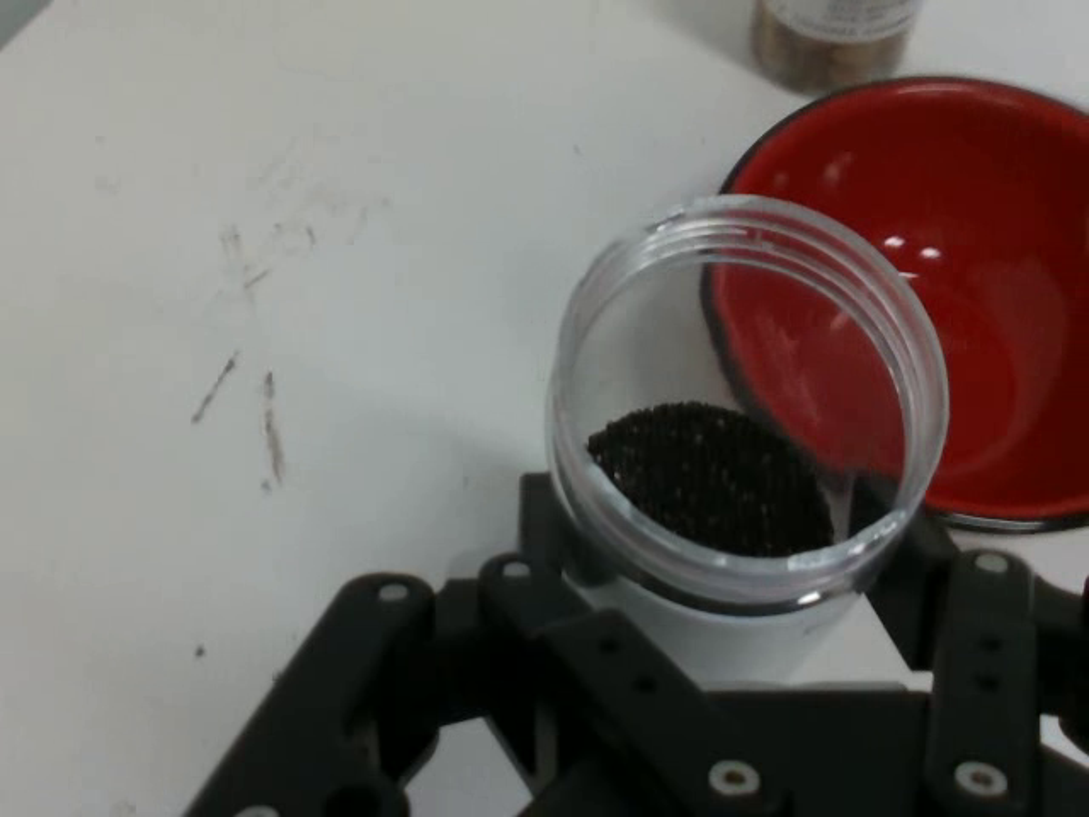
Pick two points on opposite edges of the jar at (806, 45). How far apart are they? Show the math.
Physical span ≈ 5.7 cm
Edges: (752, 45), (906, 45)
Span in pixels = 906 - 752 = 154 px
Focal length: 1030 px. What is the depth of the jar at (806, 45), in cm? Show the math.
Distance from the camera = focal length · physical span / span in pixels = 1030 · 5.7 / 154 = 38.1 cm
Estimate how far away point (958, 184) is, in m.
0.346
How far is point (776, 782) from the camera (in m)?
0.091
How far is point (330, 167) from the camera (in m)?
0.399
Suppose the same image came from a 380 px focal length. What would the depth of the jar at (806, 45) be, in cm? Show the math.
Distance from the camera = focal length · physical span / span in pixels = 380 · 5.7 / 154 = 14.1 cm
